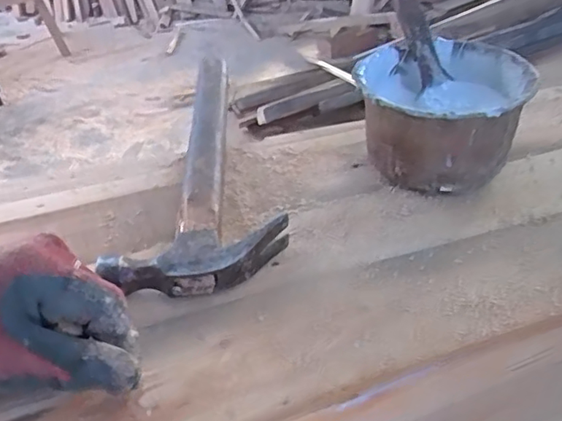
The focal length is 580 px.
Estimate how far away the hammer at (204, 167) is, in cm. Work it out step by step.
Edges: (225, 62), (111, 283)
Real size across the line of sight ≈ 21.4 cm
Size in the image = √((225 - 111)² + (283 - 62)²) = 249 px
Distance from the camera = focal length × real size / size in the image = 580 × 21.4 / 249 = 49.8 cm
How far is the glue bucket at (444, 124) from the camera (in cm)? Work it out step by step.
Edges: (352, 75), (538, 75)
Real size across the line of sight ≈ 15.7 cm
Size in the image = 538 - 352 = 186 px
Distance from the camera = focal length × real size / size in the image = 580 × 15.7 / 186 = 49.0 cm
